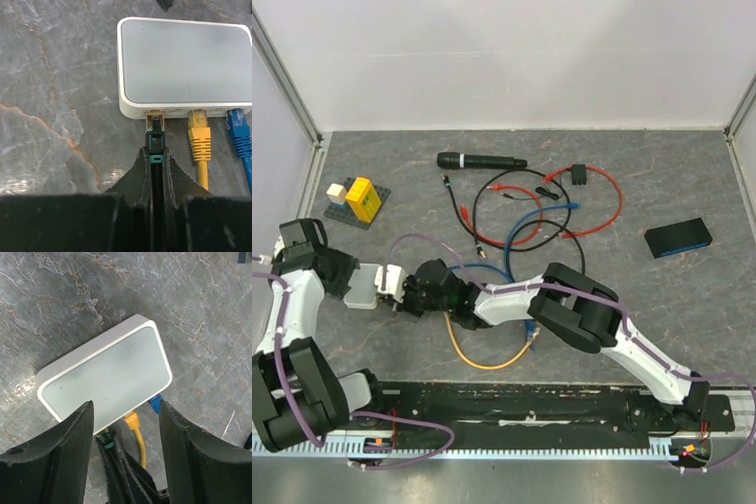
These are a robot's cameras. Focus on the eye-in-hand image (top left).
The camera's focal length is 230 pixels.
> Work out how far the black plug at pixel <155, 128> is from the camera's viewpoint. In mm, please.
140 mm
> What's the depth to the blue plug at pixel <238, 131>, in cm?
14.6 cm
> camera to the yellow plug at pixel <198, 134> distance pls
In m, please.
0.144 m
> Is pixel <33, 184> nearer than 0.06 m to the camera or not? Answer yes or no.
No
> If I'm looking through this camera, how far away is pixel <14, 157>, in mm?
154 mm
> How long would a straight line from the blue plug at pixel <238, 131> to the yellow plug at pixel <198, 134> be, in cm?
2.9 cm
